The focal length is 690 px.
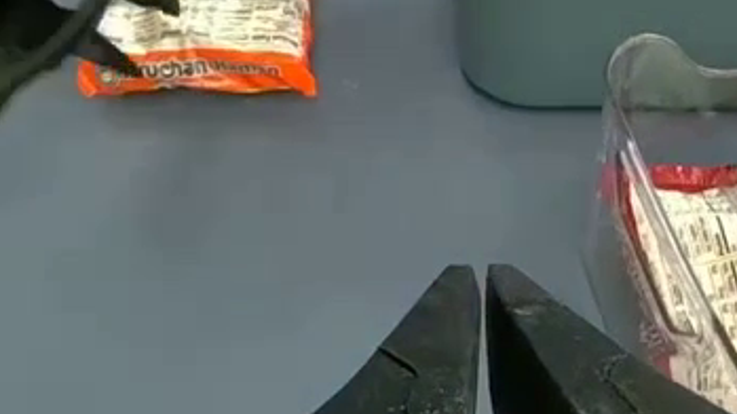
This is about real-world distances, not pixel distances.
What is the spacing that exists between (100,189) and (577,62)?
0.824 feet

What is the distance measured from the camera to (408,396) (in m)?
0.066

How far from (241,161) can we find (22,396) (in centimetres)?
14.6

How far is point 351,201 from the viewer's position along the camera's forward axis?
1.152 ft

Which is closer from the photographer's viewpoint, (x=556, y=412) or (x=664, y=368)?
(x=556, y=412)

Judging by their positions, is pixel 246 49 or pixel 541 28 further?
pixel 246 49

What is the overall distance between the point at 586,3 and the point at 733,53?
88mm

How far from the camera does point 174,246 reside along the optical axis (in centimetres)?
34.0

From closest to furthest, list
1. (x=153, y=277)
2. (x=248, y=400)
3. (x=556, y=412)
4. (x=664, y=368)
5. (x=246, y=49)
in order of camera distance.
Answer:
1. (x=556, y=412)
2. (x=664, y=368)
3. (x=248, y=400)
4. (x=153, y=277)
5. (x=246, y=49)

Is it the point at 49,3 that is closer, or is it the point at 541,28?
the point at 49,3

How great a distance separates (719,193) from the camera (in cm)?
28.0

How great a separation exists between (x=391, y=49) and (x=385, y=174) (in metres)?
0.101

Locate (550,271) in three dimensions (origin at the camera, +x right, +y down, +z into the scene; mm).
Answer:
(86, 30, 320)

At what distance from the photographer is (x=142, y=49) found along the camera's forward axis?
378mm

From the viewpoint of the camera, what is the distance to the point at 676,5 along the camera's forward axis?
11.84 inches

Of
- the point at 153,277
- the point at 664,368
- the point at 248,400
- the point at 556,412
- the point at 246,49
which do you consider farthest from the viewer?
the point at 246,49

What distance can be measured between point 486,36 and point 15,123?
26.3cm

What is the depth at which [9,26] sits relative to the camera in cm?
26.7

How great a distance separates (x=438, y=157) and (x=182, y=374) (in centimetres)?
16.5

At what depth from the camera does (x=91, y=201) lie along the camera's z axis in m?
0.359

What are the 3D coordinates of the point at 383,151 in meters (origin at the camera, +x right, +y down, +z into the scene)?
(0.009, -0.030, 0.370)

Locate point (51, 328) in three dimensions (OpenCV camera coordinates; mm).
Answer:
(-138, 53, 316)

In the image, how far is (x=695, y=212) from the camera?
0.270 m
